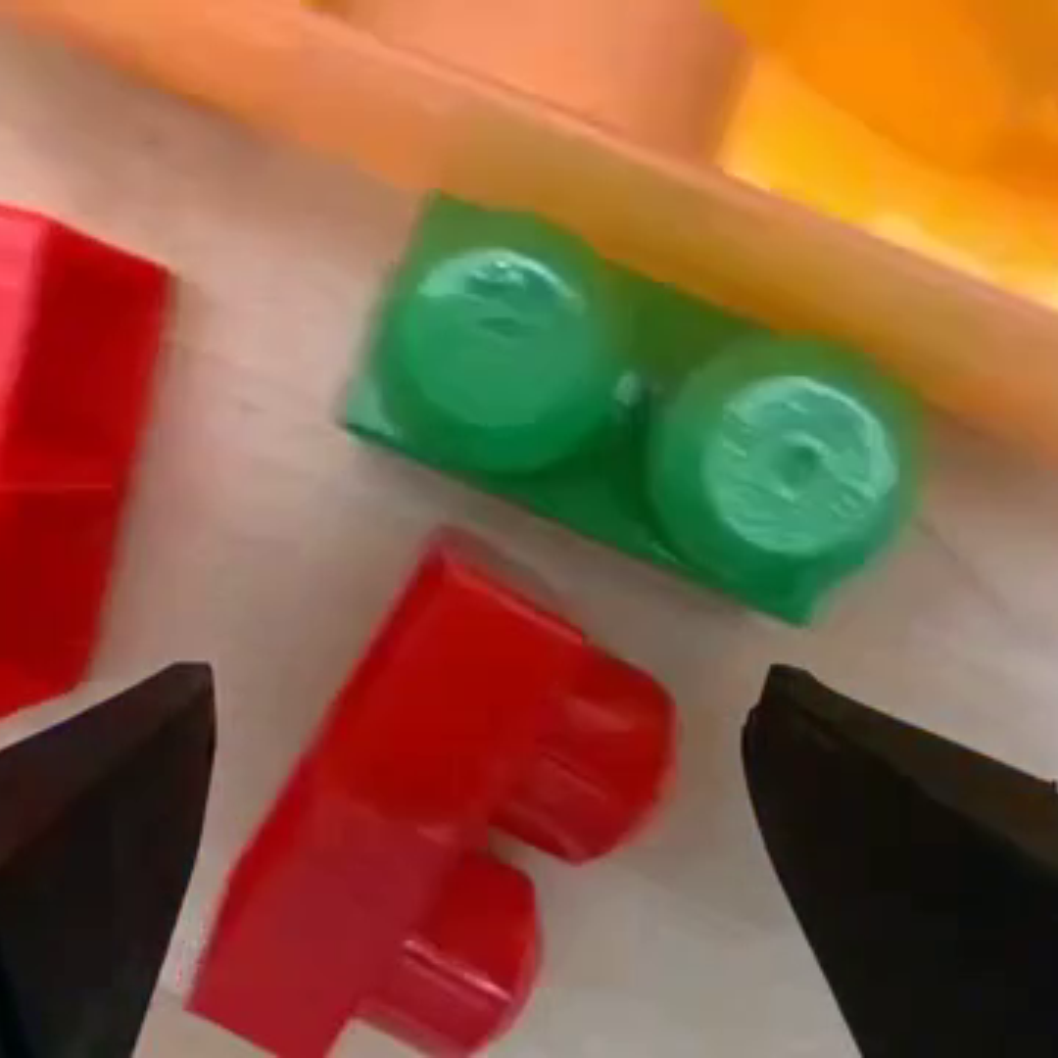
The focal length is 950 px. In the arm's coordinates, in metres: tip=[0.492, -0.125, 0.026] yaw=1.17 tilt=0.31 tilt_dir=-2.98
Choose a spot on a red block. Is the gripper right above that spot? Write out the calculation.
Red block: at (439, 794)
Spot straight below the gripper: (489, 685)
Error right in the image ≈ -0.006 m
Error up in the image ≈ -0.013 m
Image right, in the arm's axes = (cos(yaw), sin(yaw)) = (cos(1.17), sin(1.17)) = (0.390, 0.921)
Image up, in the arm's axes = (-sin(yaw), cos(yaw)) = (-0.921, 0.390)
Move = error right * image right + error up * image up = -0.006 * (0.390, 0.921) + (-0.013) * (-0.921, 0.390) = (0.010, -0.011) m
Target = tip + move = (0.492, -0.125) + (0.010, -0.011) = (0.502, -0.136) m
Length of the move = sqrt(0.010^2 + (-0.011)^2) = 0.015 m
Lined up (within 0.02 m)? 0.015 < 0.02, so yes
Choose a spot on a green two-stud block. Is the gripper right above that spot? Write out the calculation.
Green two-stud block: at (645, 398)
Spot straight below the gripper: (489, 685)
Error right in the image ≈ 0.018 m
Error up in the image ≈ 0.035 m
Image right, in the arm's axes = (cos(yaw), sin(yaw)) = (cos(1.17), sin(1.17)) = (0.390, 0.921)
Image up, in the arm's axes = (-sin(yaw), cos(yaw)) = (-0.921, 0.390)
Move = error right * image right + error up * image up = 0.018 * (0.390, 0.921) + 0.035 * (-0.921, 0.390) = (-0.025, 0.030) m
Target = tip + move = (0.492, -0.125) + (-0.025, 0.030) = (0.467, -0.095) m
Length of the move = sqrt((-0.025)^2 + 0.030^2) = 0.039 m
Lined up (within 0.02 m)? 0.039 >= 0.02, so no
